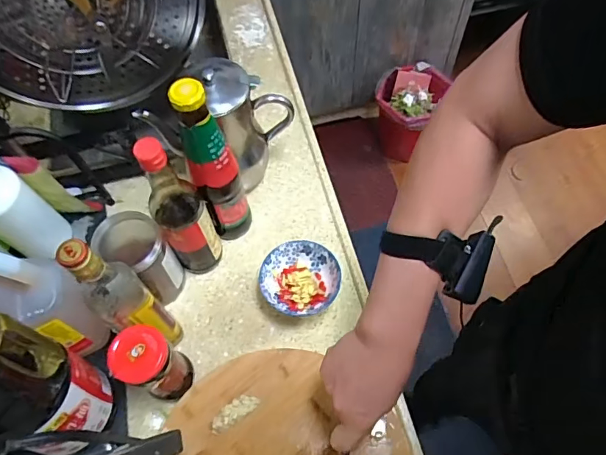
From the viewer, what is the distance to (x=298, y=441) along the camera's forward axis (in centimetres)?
54.7

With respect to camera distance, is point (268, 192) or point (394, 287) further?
point (268, 192)

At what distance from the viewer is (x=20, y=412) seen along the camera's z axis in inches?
16.33

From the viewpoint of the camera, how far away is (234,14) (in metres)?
0.994

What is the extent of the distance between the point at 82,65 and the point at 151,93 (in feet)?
0.329

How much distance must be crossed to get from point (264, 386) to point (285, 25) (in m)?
1.235

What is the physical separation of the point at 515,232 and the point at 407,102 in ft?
1.963

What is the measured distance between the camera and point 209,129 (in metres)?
0.542

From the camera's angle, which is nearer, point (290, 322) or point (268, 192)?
point (290, 322)

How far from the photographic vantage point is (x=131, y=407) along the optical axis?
1.921 feet

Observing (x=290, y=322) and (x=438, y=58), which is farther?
(x=438, y=58)

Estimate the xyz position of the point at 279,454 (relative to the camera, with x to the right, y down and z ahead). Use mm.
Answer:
(-29, 280, 540)

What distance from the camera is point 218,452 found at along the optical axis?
1.784 ft

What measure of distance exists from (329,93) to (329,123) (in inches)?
8.13

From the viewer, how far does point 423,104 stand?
169.9 cm

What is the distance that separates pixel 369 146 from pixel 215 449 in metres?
1.519

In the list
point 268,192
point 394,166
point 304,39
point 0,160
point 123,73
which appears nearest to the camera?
point 0,160

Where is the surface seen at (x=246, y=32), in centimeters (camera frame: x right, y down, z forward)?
(-11.4, -39.0, 97.6)

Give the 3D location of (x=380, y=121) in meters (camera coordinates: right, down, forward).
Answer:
(0.315, -0.421, 1.922)

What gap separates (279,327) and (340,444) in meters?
0.212

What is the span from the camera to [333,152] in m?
1.865

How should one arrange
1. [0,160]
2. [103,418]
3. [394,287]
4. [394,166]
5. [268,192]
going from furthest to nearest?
1. [394,166]
2. [268,192]
3. [0,160]
4. [103,418]
5. [394,287]

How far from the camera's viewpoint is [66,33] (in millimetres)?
539
